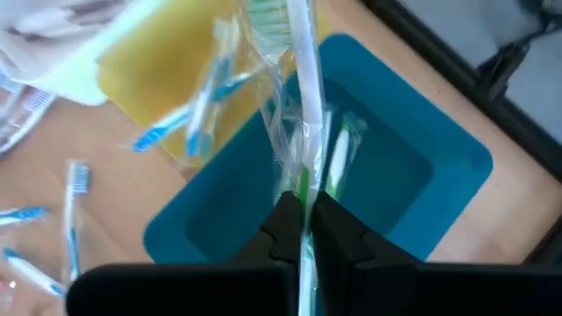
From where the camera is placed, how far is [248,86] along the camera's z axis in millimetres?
314

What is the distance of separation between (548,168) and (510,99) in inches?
3.41

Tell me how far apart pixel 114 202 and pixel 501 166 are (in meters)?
0.415

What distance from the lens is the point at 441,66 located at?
320 mm

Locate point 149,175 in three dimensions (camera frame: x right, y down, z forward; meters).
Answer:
(-0.134, 0.020, 0.295)

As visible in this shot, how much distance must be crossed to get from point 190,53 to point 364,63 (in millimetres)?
184

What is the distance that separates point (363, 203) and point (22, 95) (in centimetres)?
37.9

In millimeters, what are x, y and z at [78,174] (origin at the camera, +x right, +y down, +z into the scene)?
(-204, 18, 287)

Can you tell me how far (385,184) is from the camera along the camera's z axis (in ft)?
0.993

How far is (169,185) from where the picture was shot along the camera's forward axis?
294 mm

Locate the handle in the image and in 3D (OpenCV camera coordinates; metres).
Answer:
[304,189], at (0.008, 0.011, 0.096)

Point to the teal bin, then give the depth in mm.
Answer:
[399, 189], 302 mm

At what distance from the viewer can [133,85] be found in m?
0.279

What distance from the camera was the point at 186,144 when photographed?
0.258 m

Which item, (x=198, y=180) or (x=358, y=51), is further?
(x=358, y=51)

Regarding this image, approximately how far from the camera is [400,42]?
33.2 centimetres

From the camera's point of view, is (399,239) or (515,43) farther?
(515,43)

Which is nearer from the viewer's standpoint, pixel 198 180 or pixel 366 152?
pixel 198 180

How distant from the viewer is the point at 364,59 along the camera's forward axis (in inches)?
10.27

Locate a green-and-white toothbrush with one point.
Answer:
[310,98]
